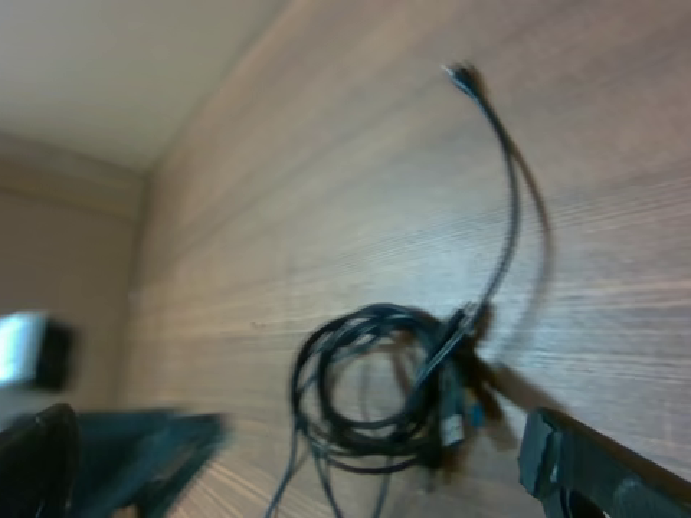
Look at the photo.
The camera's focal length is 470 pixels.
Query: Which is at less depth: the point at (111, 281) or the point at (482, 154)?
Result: Looks like the point at (482, 154).
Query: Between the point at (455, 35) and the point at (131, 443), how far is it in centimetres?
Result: I get 31.0 cm.
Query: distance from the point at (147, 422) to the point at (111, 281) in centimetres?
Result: Close to 79.9 cm.
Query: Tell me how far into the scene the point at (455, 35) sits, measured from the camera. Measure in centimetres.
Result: The depth is 31.2 cm.
